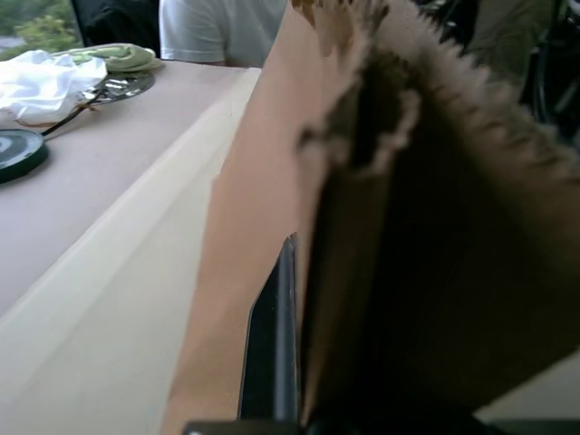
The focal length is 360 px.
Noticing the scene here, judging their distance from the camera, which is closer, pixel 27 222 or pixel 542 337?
pixel 542 337

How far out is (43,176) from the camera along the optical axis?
0.381m

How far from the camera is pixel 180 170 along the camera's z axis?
1.277 feet

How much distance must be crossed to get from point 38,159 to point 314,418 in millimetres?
452

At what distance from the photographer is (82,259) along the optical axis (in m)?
0.281

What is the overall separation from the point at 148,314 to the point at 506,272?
226 mm

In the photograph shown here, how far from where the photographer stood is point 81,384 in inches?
7.96

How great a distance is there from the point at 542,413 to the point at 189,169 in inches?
14.00

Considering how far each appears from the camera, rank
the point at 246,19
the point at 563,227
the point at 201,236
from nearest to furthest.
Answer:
the point at 563,227 < the point at 201,236 < the point at 246,19

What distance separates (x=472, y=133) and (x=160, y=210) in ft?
1.012

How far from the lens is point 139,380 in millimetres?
207

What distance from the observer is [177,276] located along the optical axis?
26.9cm

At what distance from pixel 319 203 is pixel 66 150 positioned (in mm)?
464

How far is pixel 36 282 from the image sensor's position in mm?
263

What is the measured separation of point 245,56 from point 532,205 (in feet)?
2.749

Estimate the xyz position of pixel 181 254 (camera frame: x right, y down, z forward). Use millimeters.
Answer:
(-86, 27, 287)

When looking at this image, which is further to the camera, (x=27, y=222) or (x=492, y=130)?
(x=27, y=222)

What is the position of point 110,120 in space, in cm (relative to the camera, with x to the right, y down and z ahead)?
(-25.1, -14.1, 49.9)

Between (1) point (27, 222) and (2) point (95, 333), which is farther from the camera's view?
(1) point (27, 222)

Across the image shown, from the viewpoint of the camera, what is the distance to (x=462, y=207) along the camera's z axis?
0.071 m

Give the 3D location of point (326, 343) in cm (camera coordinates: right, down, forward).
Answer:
(0.7, 2.4, 7.0)

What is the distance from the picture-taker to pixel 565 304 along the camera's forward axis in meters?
0.067

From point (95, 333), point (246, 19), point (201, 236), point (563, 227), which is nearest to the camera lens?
point (563, 227)
